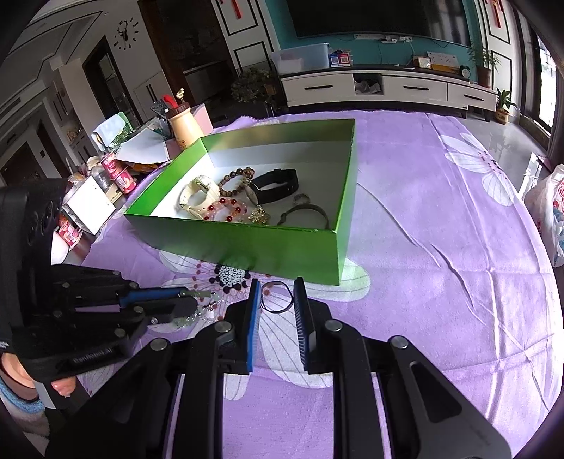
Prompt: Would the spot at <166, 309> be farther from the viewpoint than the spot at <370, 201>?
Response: no

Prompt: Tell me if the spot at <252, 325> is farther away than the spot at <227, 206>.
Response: no

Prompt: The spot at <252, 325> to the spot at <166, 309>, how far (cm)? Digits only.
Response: 8.8

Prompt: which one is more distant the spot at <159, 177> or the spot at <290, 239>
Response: spot at <159, 177>

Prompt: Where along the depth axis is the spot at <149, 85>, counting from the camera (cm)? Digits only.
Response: 196.4

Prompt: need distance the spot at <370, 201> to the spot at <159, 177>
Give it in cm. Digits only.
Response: 30.1

